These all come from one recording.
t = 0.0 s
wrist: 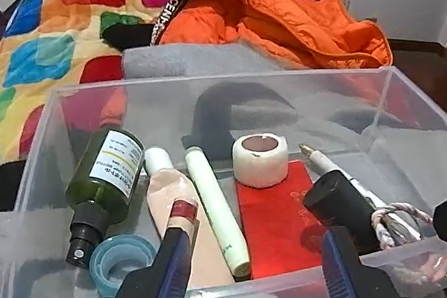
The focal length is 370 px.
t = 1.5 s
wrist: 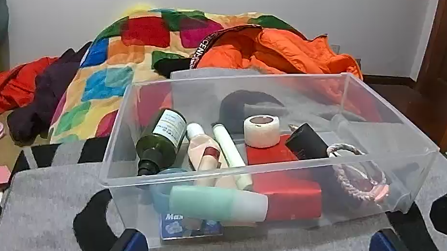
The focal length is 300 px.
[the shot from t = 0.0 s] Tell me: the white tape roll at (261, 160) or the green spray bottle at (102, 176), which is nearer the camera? The green spray bottle is nearer.
